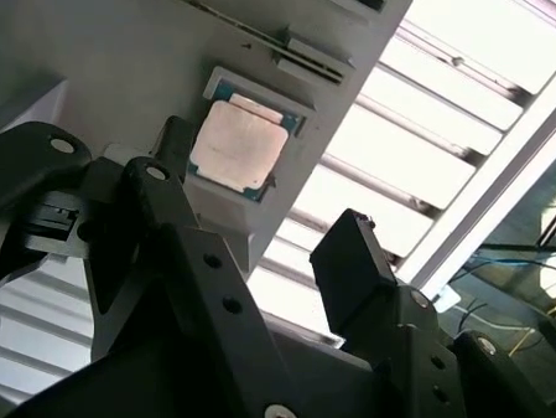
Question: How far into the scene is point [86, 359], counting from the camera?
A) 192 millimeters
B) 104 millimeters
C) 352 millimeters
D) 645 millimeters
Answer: C) 352 millimeters

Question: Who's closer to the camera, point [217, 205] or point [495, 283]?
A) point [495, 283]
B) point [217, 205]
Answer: B) point [217, 205]

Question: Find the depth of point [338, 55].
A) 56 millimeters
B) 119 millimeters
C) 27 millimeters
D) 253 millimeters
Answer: D) 253 millimeters

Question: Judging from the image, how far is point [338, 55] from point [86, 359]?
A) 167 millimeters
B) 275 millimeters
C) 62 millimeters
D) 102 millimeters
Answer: B) 275 millimeters

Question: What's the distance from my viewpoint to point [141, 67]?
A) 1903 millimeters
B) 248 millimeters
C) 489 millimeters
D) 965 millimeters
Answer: B) 248 millimeters

